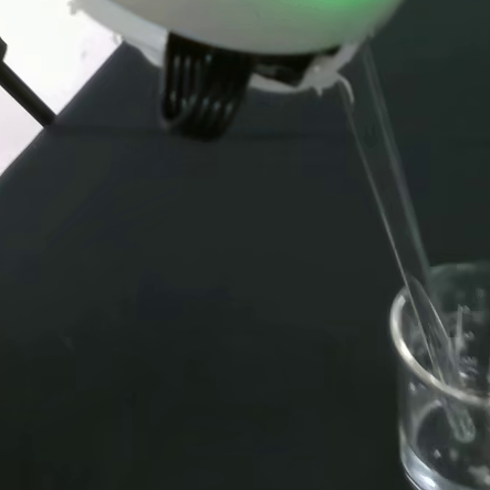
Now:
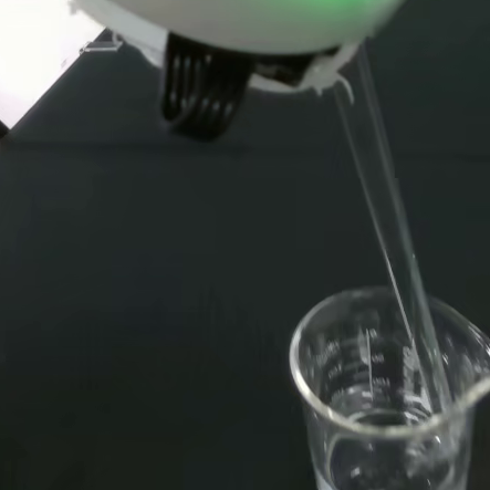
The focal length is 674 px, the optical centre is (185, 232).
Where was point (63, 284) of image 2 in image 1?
[123, 266]
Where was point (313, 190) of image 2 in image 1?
[372, 174]
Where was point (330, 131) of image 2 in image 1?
[385, 116]
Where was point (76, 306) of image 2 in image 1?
[138, 288]
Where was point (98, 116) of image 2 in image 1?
[146, 102]
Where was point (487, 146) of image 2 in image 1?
out of view
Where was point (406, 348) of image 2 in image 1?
out of view
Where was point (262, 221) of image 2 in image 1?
[322, 205]
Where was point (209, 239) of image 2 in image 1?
[268, 222]
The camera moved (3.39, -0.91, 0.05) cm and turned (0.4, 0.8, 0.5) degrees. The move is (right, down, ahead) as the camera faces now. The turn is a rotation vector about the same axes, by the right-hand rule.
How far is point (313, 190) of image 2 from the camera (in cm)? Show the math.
In image 1: (372, 174)
Lens distortion: small
With the camera's turn undone = (372, 174) rotated by (-0.4, -0.8, -0.5) degrees = (361, 177)
Disparity in x = 361 - 313 = 48 px
Pixels from centre = 361 - 185 = 176 px
Depth = (focal length * move right - pixels from centre * move ahead) / disparity = (674 * 3.39 - 176 * 0.05) / 48 = (2284.86 - 8.8) / 48 = 2276.06 / 48 = 47.4 cm
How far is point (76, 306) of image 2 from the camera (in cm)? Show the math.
In image 1: (138, 288)
Lens distortion: small
With the camera's turn undone = (138, 288) rotated by (-0.4, -0.8, -0.5) degrees = (129, 293)
Disparity in x = 129 - 76 = 53 px
Pixels from centre = 129 - 185 = -56 px
Depth = (focal length * move right - pixels from centre * move ahead) / disparity = (674 * 3.39 - (-56) * 0.05) / 53 = (2284.86 - (-2.8)) / 53 = 2287.66 / 53 = 43.2 cm
